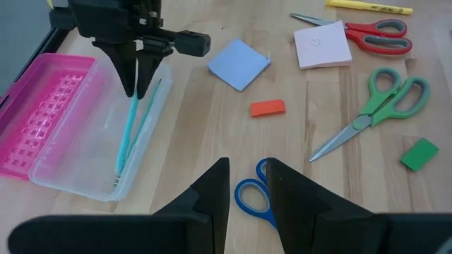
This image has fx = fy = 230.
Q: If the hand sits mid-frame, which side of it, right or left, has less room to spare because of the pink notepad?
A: Right
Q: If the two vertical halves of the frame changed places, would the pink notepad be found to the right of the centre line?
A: No
